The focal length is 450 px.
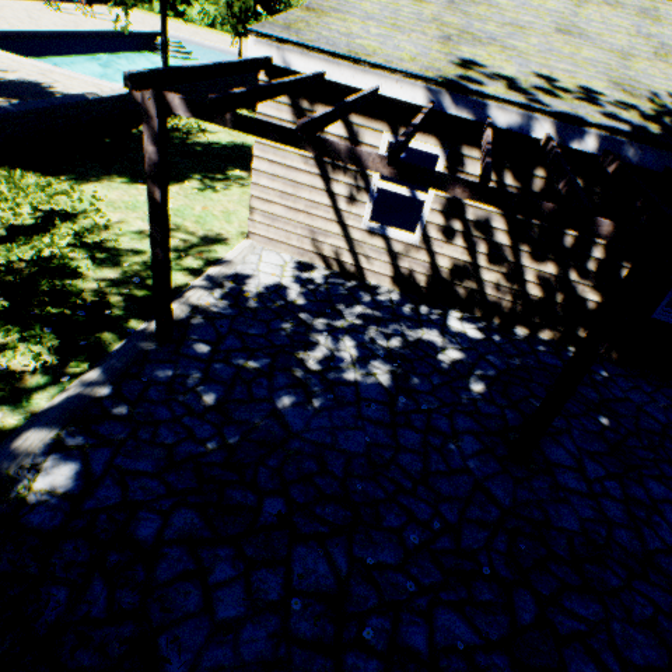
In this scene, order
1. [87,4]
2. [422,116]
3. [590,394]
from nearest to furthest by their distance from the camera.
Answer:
[422,116]
[590,394]
[87,4]

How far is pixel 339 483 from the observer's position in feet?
15.8

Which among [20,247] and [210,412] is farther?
[20,247]

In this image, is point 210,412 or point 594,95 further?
point 594,95

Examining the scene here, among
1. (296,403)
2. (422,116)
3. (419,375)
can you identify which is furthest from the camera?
(419,375)

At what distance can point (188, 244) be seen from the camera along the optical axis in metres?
8.10

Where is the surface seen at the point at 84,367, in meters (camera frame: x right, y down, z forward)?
(-2.97, 0.36, 5.42)

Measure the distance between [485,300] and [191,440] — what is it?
542cm

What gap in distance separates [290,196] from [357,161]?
157 inches

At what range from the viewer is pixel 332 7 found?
25.8 feet

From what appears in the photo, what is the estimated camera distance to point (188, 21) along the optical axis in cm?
3429

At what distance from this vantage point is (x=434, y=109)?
21.0 ft

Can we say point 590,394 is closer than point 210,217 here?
Yes

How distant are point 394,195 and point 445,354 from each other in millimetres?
6766

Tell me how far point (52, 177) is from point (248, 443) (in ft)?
25.2

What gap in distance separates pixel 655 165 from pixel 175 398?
6.78 meters

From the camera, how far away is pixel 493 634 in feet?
12.8

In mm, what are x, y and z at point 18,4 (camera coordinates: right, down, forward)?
(-17421, -18256, 24763)

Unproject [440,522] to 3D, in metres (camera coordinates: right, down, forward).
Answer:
(1.09, 1.93, 4.66)

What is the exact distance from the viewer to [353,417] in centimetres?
557

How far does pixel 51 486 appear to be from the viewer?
423 cm

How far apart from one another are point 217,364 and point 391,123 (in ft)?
14.4

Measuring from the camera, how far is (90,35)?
2263cm
